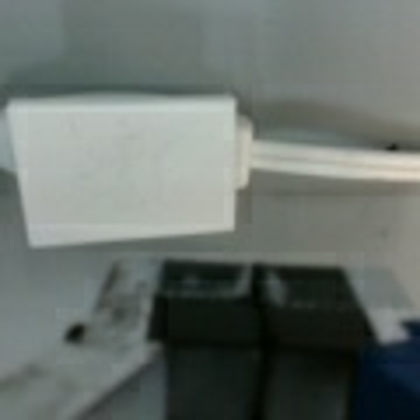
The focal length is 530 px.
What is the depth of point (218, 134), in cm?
11.0
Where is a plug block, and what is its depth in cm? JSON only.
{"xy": [127, 166], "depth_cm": 10.8}
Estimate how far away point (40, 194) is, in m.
0.107
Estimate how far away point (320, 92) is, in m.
0.128
